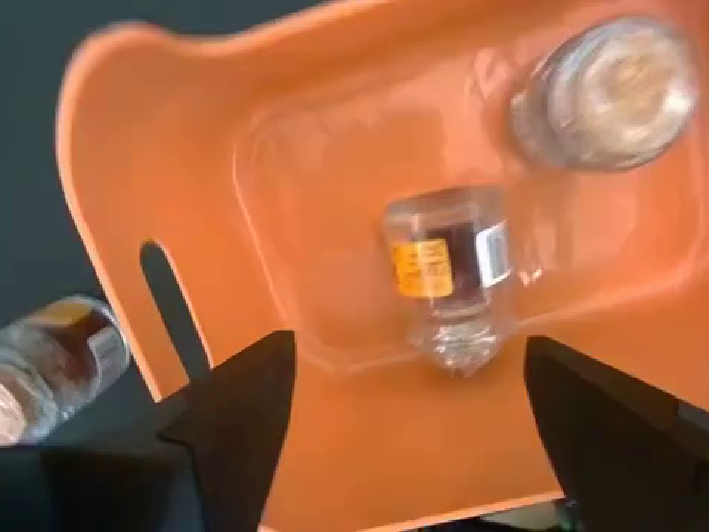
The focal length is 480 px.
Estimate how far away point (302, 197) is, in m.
0.18
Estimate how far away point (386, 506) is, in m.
0.14
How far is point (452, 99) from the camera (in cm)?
17.3
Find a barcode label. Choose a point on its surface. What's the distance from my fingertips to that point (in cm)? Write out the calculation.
Where the fingertips would meet: pixel (416, 348), depth ~ 10.9 cm
Barcode label: pixel (491, 237), depth ~ 15.9 cm
Forward = object depth - fingertip depth = 15.9 - 10.9 = 5.0 cm
Right of the fingertips ~ 3.0 cm
Down from the fingertips ~ -2.9 cm
Distance = sqrt(forward**2 + right**2 + down**2) = sqrt(5.0**2 + 3.0**2 + (-2.9)**2) = 6.5 cm
